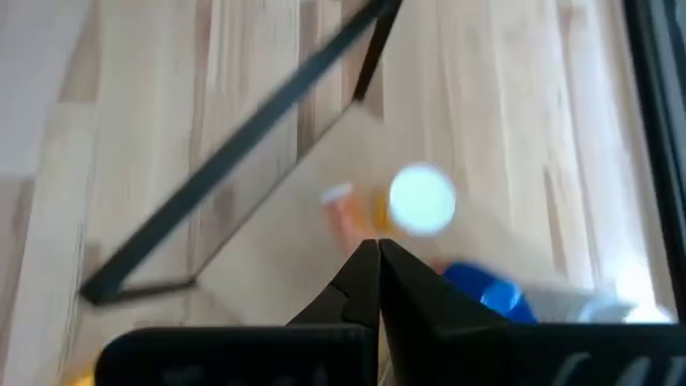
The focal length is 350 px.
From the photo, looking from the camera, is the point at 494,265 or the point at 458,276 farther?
the point at 494,265

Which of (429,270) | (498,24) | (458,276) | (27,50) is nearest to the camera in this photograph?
(429,270)

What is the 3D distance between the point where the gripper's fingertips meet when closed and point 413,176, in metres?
0.130

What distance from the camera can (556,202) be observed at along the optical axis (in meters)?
0.368

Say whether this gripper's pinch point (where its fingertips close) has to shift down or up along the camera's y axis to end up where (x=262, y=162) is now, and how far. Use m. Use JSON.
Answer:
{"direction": "up", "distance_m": 0.047}

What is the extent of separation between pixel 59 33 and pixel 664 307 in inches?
25.90

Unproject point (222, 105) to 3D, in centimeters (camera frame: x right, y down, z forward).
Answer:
(-12.0, -8.2, 32.8)

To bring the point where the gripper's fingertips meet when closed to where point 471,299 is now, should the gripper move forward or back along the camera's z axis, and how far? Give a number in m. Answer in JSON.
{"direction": "back", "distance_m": 0.042}

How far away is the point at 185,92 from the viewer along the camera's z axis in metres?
0.324

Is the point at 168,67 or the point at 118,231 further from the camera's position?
the point at 168,67

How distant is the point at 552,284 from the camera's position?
0.341 m

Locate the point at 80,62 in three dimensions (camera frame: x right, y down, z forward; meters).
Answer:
(-0.245, -0.118, 0.313)

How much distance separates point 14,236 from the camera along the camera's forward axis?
10.97 inches

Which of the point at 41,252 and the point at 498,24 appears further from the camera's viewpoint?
the point at 498,24

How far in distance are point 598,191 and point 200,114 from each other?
42.2 centimetres

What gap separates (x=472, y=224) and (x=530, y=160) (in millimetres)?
102

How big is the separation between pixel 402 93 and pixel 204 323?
0.286 metres

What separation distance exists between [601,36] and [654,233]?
23.9cm

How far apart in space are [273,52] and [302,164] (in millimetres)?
124

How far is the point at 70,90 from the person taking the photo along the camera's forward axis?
1.007ft

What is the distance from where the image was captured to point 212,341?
0.035 m

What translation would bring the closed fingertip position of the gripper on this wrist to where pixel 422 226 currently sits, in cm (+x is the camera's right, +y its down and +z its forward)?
(3.7, 0.4, 11.5)

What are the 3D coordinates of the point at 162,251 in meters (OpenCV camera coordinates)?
(-0.161, 0.050, 0.296)

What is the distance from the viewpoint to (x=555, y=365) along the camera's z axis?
36 millimetres

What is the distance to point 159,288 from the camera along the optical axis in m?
0.290

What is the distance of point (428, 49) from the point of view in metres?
0.376

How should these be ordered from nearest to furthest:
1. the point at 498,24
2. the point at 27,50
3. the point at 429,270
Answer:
the point at 429,270, the point at 27,50, the point at 498,24
